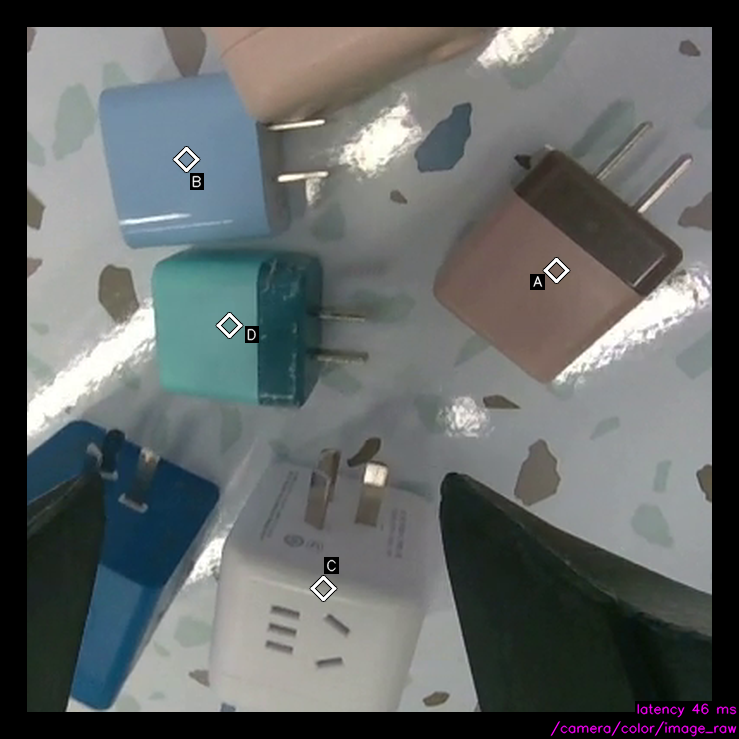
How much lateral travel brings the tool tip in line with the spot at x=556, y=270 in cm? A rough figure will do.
Right: 7 cm.
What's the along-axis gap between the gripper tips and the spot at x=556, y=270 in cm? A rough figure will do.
5 cm.
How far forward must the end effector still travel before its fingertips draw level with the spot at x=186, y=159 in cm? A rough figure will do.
8 cm.
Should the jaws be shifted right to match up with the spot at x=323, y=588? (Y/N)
Y.
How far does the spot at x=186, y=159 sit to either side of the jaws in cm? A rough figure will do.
Left: 2 cm.
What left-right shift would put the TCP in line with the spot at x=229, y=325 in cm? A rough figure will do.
Left: 1 cm.
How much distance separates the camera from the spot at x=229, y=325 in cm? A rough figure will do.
18 cm.
